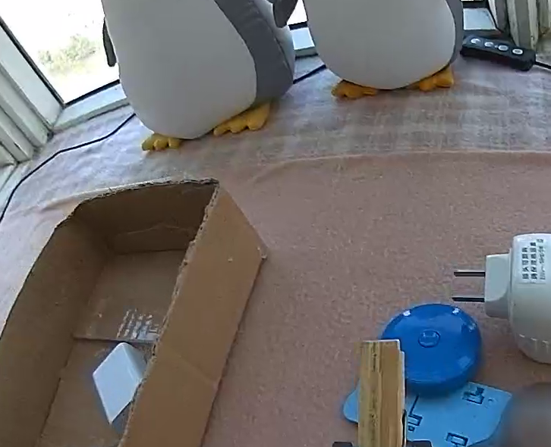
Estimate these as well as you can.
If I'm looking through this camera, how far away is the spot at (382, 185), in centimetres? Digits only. 31.1
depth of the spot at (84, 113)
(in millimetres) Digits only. 668
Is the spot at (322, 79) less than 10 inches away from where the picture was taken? No.
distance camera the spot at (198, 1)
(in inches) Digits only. 14.5
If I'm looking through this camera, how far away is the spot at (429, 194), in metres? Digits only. 0.289
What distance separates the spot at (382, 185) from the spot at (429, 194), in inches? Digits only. 1.4
